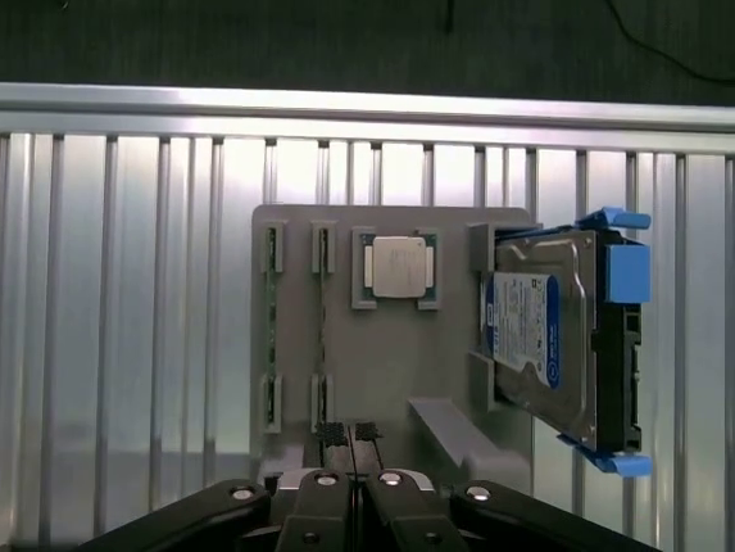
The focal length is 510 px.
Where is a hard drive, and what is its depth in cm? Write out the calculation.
Pixel: (562, 343)
Edge pixels: (561, 231), (561, 433)
Size in pixels = 433 − 231 = 202 px
Physical size ≈ 10.2 cm
Distance = focal length × physical size / size in pixels = 510 × 10.2 / 202 = 25.8 cm
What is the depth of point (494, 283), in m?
0.34
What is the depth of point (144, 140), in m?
0.38
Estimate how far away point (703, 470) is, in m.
0.39
